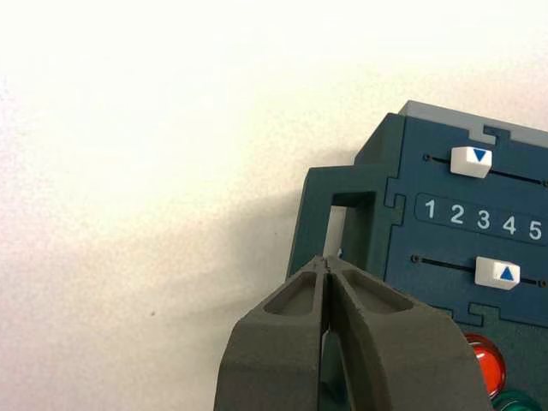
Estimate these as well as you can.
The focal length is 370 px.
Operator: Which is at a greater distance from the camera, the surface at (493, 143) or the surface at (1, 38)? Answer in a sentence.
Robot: For the surface at (493, 143) versus the surface at (1, 38), the deeper object is the surface at (1, 38).
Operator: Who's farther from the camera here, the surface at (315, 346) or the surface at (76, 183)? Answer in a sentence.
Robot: In this photo, of the surface at (315, 346) and the surface at (76, 183), the more distant one is the surface at (76, 183).
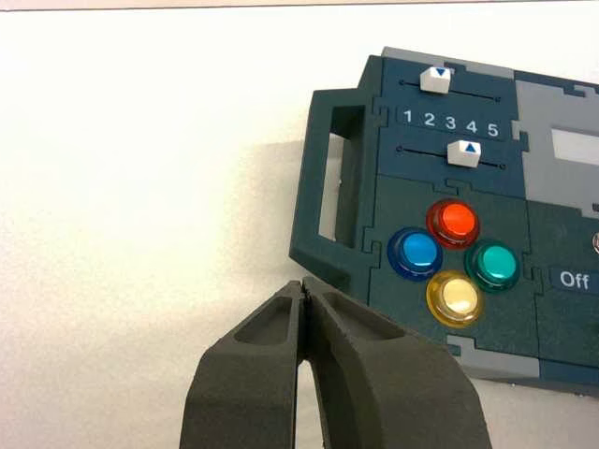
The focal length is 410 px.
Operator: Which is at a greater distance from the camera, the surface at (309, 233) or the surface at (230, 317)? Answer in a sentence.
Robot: For the surface at (309, 233) versus the surface at (230, 317), the deeper object is the surface at (230, 317).
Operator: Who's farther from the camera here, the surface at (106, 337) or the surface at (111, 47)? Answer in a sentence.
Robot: In this photo, of the surface at (106, 337) and the surface at (111, 47), the more distant one is the surface at (111, 47).
